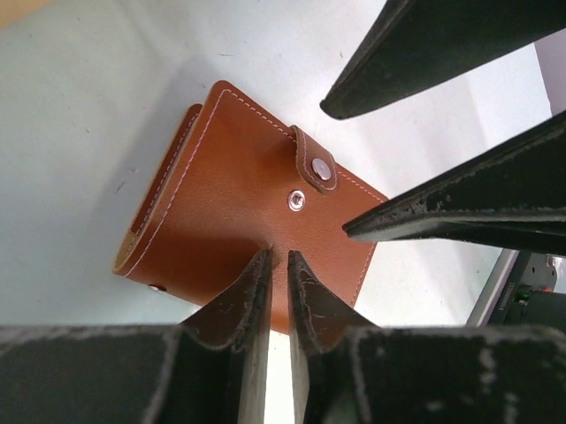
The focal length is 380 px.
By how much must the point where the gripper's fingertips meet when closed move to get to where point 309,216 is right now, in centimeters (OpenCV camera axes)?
(1.3, -1.6, 1.2)

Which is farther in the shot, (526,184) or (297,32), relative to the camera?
(297,32)

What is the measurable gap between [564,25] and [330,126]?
11.0 cm

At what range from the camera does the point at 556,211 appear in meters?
0.064

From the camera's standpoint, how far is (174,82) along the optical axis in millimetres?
151

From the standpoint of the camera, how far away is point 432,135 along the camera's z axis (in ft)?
0.889

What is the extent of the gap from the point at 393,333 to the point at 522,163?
0.177ft

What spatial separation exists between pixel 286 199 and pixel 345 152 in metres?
0.072

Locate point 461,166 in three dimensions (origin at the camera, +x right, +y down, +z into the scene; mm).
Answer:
(40, -10, 85)

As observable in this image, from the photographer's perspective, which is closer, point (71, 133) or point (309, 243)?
point (71, 133)

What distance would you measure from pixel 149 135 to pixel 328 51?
11.5cm

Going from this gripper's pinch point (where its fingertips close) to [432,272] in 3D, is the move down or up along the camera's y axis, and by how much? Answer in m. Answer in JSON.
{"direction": "down", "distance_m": 0.024}

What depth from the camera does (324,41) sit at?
0.205m

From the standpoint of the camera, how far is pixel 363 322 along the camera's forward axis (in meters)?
0.079

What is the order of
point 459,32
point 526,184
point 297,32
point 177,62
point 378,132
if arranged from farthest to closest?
point 378,132 > point 297,32 > point 177,62 > point 459,32 > point 526,184

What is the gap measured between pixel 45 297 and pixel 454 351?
12.8 centimetres

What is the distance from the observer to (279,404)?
0.587 feet

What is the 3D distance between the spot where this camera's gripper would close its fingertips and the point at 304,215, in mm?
23

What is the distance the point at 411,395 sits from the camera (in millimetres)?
30

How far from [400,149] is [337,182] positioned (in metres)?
0.113

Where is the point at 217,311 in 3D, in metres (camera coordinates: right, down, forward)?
(-0.015, 0.023, 0.086)

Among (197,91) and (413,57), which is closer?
(413,57)

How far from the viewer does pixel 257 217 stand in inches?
5.83

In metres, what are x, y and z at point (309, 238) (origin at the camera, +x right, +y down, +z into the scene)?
(0.011, 0.011, 0.163)

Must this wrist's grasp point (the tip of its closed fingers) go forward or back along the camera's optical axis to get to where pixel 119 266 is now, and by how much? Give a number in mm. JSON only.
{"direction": "back", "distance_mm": 22}

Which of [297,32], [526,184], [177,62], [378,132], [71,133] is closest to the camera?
[526,184]

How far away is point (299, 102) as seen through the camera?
7.55 inches
